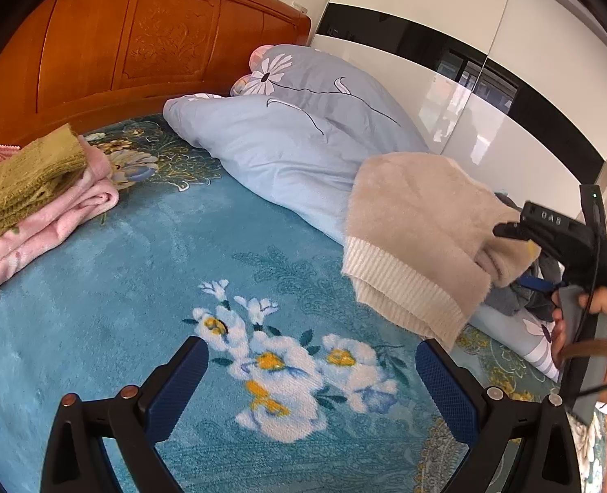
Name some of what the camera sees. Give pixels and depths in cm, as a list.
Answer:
- bed (142, 263): 25.9 cm

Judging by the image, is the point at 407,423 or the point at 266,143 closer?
the point at 407,423

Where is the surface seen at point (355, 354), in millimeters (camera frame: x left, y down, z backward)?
(-56, 116, -249)

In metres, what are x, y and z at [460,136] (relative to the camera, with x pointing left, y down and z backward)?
(-0.874, -0.641, -1.121)

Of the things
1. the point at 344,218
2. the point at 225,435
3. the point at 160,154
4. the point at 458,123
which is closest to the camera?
the point at 225,435

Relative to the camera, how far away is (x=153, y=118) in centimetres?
62.0

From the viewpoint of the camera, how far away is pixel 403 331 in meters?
0.292

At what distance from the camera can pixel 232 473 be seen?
12.8 centimetres

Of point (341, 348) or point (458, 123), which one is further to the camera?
point (458, 123)

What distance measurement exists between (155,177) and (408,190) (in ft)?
1.488

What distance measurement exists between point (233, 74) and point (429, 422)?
1.213 m

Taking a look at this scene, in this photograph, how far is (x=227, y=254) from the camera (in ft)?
1.023

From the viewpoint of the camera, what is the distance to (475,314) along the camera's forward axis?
320 millimetres

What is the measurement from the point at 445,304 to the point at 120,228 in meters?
0.461

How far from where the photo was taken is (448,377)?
0.237 feet

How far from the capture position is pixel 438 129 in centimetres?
116.8

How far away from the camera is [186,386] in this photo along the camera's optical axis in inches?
3.09

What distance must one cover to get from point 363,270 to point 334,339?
0.106 metres
